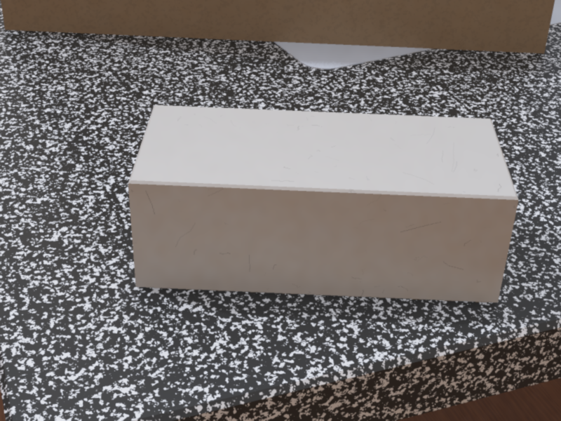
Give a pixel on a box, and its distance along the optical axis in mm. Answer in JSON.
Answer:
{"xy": [321, 204], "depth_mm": 300}

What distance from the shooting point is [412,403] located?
30.8cm

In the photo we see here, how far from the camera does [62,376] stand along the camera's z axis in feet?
0.932

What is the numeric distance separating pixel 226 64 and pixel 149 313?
0.206 meters

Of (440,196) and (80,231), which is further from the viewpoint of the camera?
(80,231)

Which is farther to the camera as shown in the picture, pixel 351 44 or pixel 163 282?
pixel 351 44

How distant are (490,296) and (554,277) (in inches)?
1.25

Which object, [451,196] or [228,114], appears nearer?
[451,196]

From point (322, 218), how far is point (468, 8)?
236 millimetres

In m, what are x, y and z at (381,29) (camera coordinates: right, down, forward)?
(0.055, -0.099, 0.500)

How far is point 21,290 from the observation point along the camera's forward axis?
31.9 centimetres

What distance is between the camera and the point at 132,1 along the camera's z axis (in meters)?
0.498

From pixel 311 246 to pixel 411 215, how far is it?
0.036 metres

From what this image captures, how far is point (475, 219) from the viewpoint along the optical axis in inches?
11.84

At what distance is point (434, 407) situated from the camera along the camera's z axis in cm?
31.3

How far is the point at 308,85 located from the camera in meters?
0.463

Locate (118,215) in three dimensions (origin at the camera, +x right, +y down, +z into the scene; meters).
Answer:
(-0.064, 0.002, 0.360)

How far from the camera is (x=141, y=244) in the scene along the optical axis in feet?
1.020
